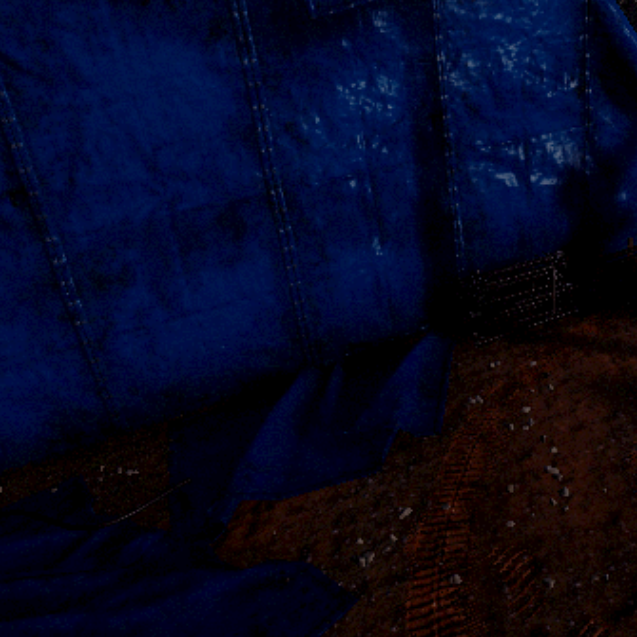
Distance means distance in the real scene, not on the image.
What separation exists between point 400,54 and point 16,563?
36.3ft

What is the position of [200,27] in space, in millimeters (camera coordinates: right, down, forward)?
(-1924, -4984, 10907)

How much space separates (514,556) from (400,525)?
1.70 m

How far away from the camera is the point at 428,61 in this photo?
12.4 metres

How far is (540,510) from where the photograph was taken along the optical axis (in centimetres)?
826

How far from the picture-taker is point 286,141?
12.0 meters

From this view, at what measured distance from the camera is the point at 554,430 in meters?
9.86

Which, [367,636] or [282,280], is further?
[282,280]

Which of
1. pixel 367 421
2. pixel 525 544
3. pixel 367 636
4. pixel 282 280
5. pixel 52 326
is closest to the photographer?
pixel 367 636

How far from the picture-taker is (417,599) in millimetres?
7358

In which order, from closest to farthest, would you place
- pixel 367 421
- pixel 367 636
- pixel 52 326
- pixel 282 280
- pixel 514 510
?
pixel 367 636, pixel 514 510, pixel 367 421, pixel 52 326, pixel 282 280

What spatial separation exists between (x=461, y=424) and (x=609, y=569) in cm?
385

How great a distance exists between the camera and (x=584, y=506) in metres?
8.13

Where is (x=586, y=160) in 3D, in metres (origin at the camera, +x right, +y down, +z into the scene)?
(6.76, -3.94, 14.46)

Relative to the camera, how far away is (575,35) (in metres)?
13.3

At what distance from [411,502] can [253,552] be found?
2370mm

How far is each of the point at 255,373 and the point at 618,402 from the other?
23.9 feet

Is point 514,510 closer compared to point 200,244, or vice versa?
point 514,510

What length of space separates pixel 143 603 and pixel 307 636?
2.34 meters

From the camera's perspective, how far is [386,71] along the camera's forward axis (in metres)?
12.2

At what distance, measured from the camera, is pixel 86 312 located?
11740 mm

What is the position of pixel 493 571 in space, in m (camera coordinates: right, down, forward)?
(2.27, 3.24, 7.50)

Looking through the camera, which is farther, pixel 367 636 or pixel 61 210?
pixel 61 210
